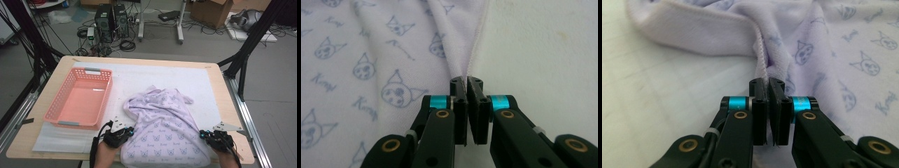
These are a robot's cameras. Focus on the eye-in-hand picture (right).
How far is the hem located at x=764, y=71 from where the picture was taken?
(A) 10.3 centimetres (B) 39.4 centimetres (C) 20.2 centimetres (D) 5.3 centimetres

A

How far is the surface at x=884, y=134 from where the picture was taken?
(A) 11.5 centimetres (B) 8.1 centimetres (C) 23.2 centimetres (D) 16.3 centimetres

A

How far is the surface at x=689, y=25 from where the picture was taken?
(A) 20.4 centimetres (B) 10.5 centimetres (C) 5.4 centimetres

B

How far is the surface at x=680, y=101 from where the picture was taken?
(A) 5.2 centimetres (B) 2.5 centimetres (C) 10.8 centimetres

C

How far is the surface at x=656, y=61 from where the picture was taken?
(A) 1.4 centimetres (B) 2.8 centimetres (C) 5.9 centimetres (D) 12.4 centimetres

D

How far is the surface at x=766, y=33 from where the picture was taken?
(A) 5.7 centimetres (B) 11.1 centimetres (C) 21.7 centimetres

B

